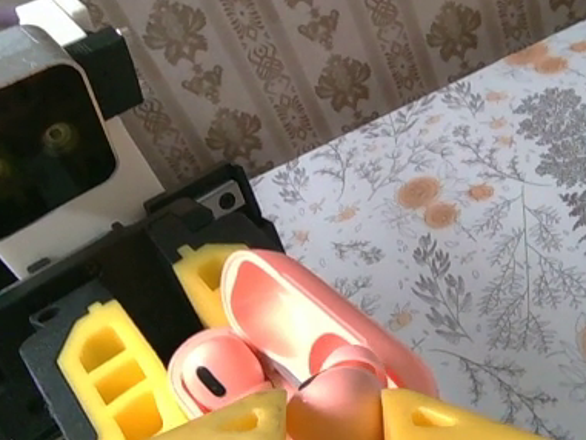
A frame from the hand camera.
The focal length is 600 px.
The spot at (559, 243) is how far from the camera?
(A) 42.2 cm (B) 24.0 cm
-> (A)
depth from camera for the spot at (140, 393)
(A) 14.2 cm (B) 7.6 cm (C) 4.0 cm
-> (A)
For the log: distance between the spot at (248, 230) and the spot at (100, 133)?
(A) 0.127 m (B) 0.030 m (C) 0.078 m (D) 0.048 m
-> (D)
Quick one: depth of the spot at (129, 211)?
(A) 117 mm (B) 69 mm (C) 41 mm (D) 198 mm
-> (D)
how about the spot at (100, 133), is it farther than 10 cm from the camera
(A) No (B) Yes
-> (B)
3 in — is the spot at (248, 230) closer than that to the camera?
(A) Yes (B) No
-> (B)
